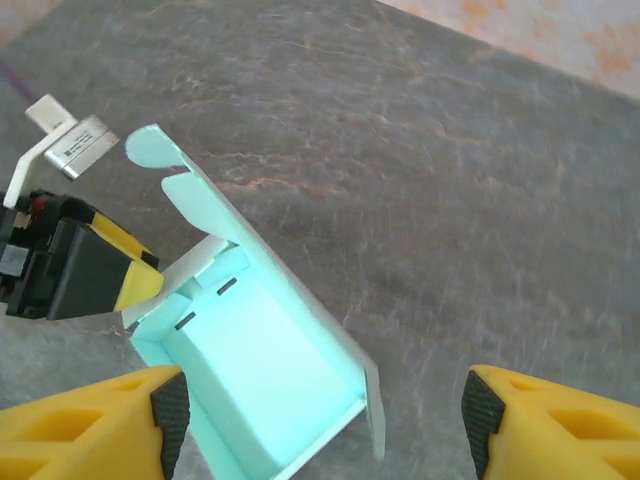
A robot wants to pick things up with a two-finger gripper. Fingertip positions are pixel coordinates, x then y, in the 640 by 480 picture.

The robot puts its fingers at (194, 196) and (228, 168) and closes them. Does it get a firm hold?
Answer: No

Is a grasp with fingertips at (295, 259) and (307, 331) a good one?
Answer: No

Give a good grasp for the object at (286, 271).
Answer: [[256, 280], [295, 245]]

